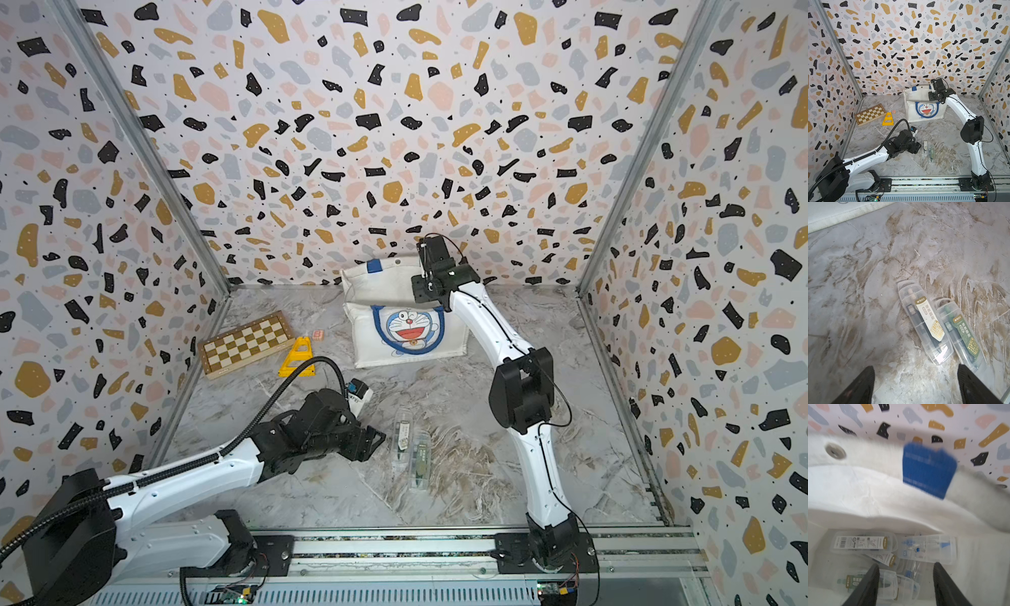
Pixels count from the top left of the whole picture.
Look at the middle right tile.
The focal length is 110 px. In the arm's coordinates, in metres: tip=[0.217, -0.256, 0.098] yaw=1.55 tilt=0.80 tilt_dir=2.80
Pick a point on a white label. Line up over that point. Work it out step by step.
White label: pixel (931, 319)
Where the gripper would land: (900, 358)
Error right in the image ≈ 0.047 m
Error up in the image ≈ 0.054 m
Image right, in the arm's axes = (cos(yaw), sin(yaw)) = (cos(1.55), sin(1.55)) = (0.021, 1.000)
Image up, in the arm's axes = (-sin(yaw), cos(yaw)) = (-1.000, 0.021)
Move = error right × image right + error up × image up = 0.047 × (0.021, 1.000) + 0.054 × (-1.000, 0.021) = (-0.053, 0.048) m
Target = tip + move = (0.217, -0.256) + (-0.053, 0.048) = (0.164, -0.208) m
Distance to move = √((-0.053)² + 0.048²) = 0.072 m
Lined up already (within 0.02 m)? 0.072 ≥ 0.02, so no
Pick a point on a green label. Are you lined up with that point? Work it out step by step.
Green label: pixel (962, 336)
Where the gripper would land: (900, 358)
Error right in the image ≈ 0.102 m
Error up in the image ≈ 0.029 m
Image right, in the arm's axes = (cos(yaw), sin(yaw)) = (cos(1.55), sin(1.55)) = (0.021, 1.000)
Image up, in the arm's axes = (-sin(yaw), cos(yaw)) = (-1.000, 0.021)
Move = error right × image right + error up × image up = 0.102 × (0.021, 1.000) + 0.029 × (-1.000, 0.021) = (-0.027, 0.103) m
Target = tip + move = (0.217, -0.256) + (-0.027, 0.103) = (0.190, -0.153) m
Distance to move = √((-0.027)² + 0.103²) = 0.106 m
Lined up (within 0.02 m)? 0.106 ≥ 0.02, so no
